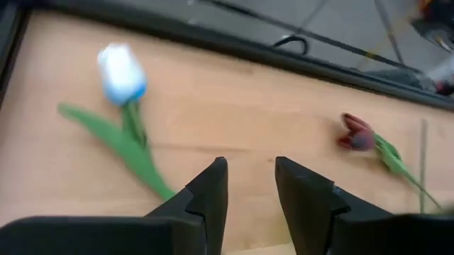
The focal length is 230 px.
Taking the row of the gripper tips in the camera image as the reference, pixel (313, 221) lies below it.
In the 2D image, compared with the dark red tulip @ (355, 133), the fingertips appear lower.
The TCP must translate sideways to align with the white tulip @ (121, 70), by 3.7 inches to the left.
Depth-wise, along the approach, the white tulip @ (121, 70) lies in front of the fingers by 3.5 inches.
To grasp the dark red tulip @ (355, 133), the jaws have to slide right.
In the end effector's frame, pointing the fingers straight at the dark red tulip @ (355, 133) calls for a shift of 5.8 inches to the right and 1.8 inches down.
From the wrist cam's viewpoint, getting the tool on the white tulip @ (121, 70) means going up.
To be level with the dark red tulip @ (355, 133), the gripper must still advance 6.8 inches.
